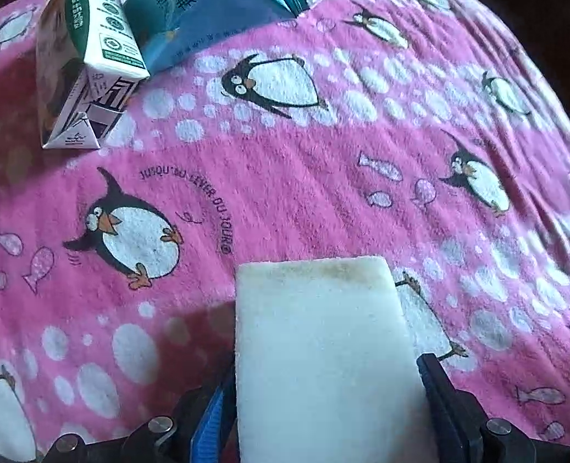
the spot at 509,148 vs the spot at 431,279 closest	the spot at 431,279
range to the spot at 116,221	5 inches
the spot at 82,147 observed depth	6 inches
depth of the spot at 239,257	6 inches
